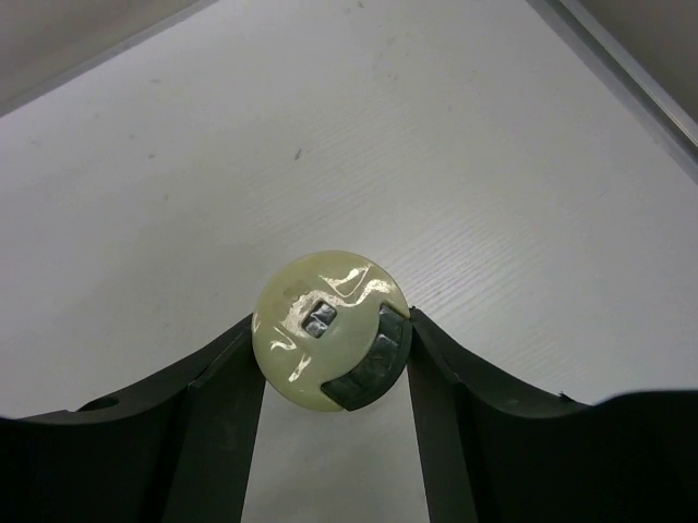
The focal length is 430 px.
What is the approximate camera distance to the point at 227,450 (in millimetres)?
101

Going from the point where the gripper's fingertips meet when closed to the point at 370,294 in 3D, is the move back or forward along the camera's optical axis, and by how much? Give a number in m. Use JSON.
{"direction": "back", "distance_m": 0.031}

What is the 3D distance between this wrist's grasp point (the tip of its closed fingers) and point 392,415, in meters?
0.100

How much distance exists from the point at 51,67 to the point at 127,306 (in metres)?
0.187

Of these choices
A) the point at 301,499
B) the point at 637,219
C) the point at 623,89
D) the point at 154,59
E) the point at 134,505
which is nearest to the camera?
the point at 134,505

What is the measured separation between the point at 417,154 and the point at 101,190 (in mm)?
201

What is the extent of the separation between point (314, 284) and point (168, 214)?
0.596 feet

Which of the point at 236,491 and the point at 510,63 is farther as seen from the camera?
the point at 510,63

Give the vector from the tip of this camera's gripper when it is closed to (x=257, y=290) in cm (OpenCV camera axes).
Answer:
(-4.9, -0.5, 9.9)

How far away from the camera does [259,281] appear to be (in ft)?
0.817

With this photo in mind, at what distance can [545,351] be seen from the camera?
229 millimetres

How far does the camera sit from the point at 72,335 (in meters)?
0.248

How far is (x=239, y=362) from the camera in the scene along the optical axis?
111 millimetres

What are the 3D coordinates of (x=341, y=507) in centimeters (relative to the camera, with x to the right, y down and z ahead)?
(-0.5, 12.2, 21.5)

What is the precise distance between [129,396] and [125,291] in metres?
0.197

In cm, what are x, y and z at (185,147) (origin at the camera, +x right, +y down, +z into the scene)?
(-10.7, -7.6, 27.6)

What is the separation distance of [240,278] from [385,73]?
0.533ft

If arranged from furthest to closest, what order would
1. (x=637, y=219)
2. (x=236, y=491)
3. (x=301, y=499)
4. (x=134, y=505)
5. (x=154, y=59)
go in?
1. (x=154, y=59)
2. (x=637, y=219)
3. (x=301, y=499)
4. (x=236, y=491)
5. (x=134, y=505)

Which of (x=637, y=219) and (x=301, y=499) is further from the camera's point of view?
(x=637, y=219)

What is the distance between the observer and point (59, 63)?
29.7cm

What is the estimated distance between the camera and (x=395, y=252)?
9.79 inches

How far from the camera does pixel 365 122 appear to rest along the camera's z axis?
0.272 meters

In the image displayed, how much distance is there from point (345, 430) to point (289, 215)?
127 mm

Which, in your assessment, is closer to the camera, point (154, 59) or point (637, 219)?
point (637, 219)

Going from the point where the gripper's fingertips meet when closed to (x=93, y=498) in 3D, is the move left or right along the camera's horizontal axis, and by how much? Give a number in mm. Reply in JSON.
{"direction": "left", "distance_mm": 29}

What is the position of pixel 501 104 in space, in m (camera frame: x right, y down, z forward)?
(0.095, -0.102, 0.270)

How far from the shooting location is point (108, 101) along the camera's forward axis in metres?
0.289
